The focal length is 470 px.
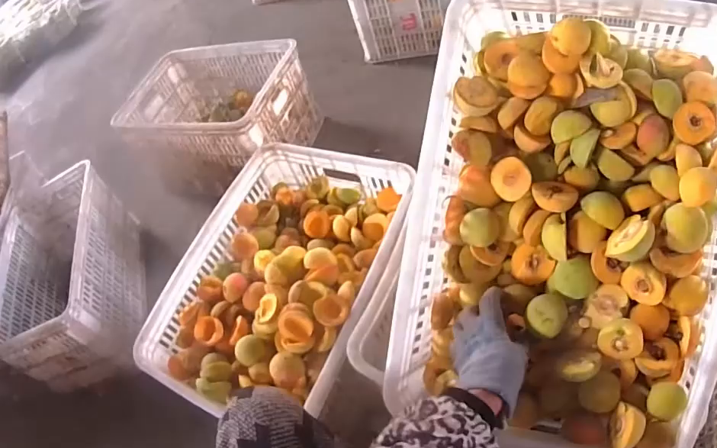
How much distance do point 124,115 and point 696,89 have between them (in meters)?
1.36

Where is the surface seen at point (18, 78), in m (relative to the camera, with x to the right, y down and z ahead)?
(-2.385, -0.918, 2.492)

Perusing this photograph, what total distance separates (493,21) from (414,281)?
0.35 meters

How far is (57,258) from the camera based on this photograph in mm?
1244

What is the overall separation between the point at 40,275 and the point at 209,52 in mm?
837

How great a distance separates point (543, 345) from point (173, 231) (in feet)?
4.06

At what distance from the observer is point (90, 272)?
96.2 centimetres

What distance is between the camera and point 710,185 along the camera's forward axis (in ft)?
1.29

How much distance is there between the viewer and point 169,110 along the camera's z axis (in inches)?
55.79

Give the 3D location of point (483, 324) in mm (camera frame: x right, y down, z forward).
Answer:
(133, 110, 486)

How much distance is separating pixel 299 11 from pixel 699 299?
6.319 ft

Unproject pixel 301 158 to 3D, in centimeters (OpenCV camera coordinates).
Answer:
(-11.4, -12.8, 92.5)

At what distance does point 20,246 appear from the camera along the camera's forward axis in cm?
110.8

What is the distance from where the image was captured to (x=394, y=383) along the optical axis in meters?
0.52

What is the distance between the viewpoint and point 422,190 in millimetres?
511

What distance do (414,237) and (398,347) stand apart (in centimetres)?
12.6

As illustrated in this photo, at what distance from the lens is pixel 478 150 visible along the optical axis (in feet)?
1.72

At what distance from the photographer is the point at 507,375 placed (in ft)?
1.44
